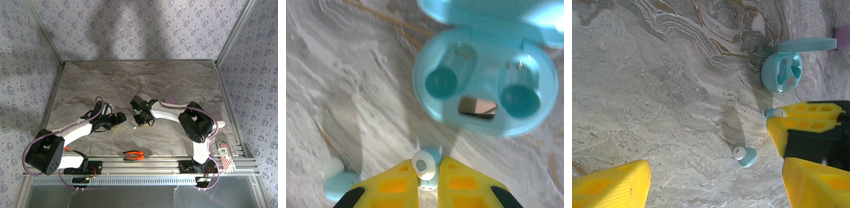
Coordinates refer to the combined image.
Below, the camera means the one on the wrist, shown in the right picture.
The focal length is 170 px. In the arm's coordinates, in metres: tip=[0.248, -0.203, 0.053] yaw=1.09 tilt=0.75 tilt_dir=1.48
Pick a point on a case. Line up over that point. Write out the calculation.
Case: pixel (782, 71)
Spot straight below the gripper: (678, 144)
Gap right in the picture ≈ 0.107 m
Gap up in the picture ≈ 0.052 m
Picture right, in the arm's axes = (cos(yaw), sin(yaw)) = (cos(1.09), sin(1.09)) = (0.462, 0.887)
Picture up, in the arm's axes = (-sin(yaw), cos(yaw)) = (-0.887, 0.462)
Move = gap right * picture right + gap up * picture up = 0.107 * (0.462, 0.887) + 0.052 * (-0.887, 0.462) = (0.003, 0.119) m
New position = tip + move = (0.248, -0.203) + (0.003, 0.119) = (0.251, -0.084) m
Length of the move = sqrt(0.003^2 + 0.119^2) = 0.119 m
Already lined up (within 0.02 m)? 0.119 >= 0.02, so no
